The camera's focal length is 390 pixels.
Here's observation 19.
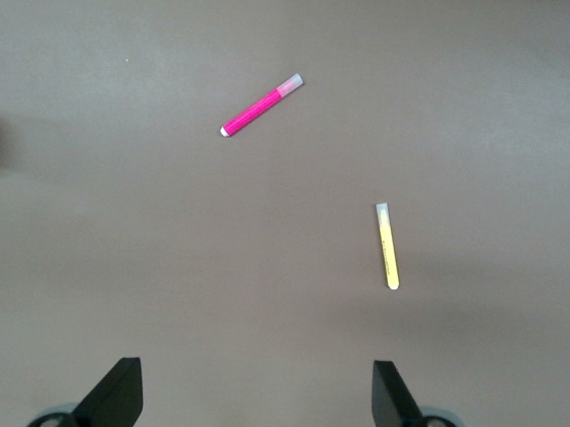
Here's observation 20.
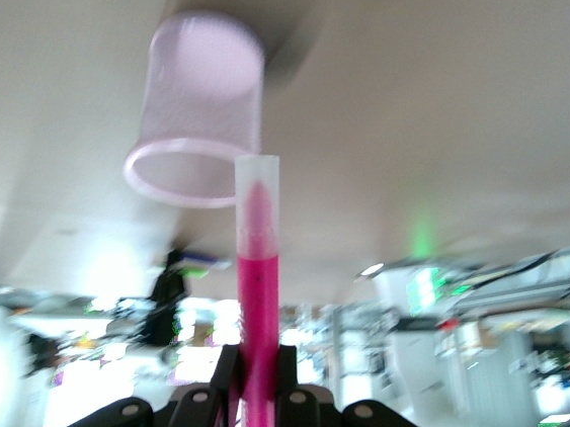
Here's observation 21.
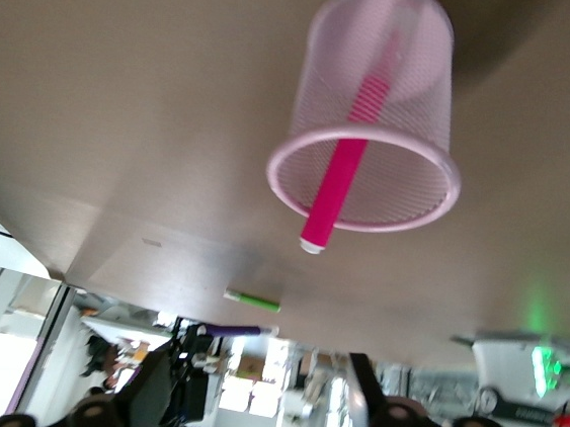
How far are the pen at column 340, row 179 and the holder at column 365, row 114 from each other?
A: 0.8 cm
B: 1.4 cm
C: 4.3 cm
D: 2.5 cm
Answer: C: 4.3 cm
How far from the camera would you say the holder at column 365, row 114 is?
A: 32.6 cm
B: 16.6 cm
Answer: B: 16.6 cm
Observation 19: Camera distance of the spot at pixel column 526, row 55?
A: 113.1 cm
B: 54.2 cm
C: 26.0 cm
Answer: B: 54.2 cm
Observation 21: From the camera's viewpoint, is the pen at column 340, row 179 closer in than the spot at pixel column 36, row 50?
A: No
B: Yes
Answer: B: Yes
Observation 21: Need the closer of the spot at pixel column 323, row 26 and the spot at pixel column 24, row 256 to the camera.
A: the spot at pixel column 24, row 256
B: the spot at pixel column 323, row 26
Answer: B: the spot at pixel column 323, row 26
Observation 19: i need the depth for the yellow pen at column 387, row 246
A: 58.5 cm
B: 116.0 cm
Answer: A: 58.5 cm
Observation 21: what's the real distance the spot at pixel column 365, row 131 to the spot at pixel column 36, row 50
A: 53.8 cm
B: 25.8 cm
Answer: B: 25.8 cm
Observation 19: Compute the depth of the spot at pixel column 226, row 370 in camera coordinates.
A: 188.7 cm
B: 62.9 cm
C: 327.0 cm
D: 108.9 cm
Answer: B: 62.9 cm
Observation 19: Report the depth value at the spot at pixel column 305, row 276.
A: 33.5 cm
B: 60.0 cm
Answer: B: 60.0 cm
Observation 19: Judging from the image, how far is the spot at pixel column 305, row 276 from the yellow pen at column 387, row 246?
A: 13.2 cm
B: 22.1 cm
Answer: A: 13.2 cm
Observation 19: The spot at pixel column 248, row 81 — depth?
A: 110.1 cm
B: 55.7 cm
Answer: B: 55.7 cm
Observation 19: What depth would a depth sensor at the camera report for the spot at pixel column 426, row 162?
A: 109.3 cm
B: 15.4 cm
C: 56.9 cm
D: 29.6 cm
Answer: C: 56.9 cm
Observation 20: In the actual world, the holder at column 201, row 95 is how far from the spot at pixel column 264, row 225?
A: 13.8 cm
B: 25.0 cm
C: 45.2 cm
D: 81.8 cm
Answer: A: 13.8 cm
